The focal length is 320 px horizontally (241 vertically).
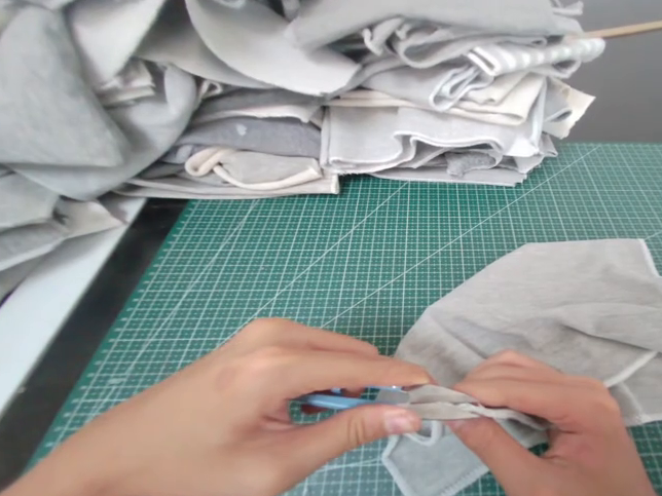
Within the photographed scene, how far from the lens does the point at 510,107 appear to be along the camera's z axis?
0.24m

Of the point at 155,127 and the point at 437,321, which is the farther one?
the point at 155,127

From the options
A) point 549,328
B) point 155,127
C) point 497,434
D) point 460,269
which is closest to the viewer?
point 497,434

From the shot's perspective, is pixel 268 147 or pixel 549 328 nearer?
pixel 549 328

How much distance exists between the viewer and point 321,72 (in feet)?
0.94

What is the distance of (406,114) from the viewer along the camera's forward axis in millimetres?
289

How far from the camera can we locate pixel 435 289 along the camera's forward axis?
9.77 inches

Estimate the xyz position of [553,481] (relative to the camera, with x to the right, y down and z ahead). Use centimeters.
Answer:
(8.1, 12.1, 9.3)

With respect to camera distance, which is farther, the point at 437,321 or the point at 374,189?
the point at 374,189

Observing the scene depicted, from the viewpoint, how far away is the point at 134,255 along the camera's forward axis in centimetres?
44.3

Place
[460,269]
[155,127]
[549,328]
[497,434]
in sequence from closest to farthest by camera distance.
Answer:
1. [497,434]
2. [549,328]
3. [460,269]
4. [155,127]

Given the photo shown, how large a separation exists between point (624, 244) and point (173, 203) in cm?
47.0

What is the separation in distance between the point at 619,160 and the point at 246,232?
1.371 feet

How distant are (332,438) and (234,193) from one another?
308 millimetres

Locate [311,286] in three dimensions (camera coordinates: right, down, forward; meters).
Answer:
(-0.014, 0.043, 0.282)

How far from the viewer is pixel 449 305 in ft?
0.70

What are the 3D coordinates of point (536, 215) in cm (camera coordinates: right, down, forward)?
(19.6, -4.6, 27.0)

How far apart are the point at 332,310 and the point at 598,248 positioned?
9.54 inches

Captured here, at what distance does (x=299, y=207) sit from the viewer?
34.9cm

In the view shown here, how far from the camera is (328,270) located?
0.29 meters

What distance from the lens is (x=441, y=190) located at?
322mm

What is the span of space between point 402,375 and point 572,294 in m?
0.17

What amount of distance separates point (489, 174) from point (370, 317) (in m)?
0.23
